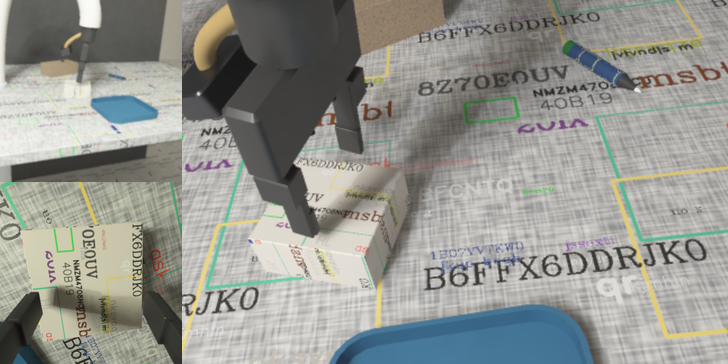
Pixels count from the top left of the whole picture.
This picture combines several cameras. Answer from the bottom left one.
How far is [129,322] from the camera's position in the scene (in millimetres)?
134

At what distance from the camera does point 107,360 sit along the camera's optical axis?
7.95 inches

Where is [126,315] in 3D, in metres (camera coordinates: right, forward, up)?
(0.034, 0.132, -0.041)

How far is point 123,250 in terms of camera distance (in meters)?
0.116

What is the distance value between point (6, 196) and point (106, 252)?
116 mm

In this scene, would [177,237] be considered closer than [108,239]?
No

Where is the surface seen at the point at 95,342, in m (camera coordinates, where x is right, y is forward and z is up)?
(0.006, 0.192, -0.096)

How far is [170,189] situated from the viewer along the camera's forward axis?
14.9 cm

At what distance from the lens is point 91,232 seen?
110 millimetres

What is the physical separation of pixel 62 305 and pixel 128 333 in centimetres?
11.8

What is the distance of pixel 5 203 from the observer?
14.2 cm

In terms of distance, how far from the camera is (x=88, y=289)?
122 millimetres

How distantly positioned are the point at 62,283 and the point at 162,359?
0.205 m

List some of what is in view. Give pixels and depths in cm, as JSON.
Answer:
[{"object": "box", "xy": [86, 277], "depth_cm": 12.0}]

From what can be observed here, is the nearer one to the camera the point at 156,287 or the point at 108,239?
the point at 108,239

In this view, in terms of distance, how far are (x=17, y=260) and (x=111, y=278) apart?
106mm

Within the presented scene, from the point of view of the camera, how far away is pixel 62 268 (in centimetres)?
11.6
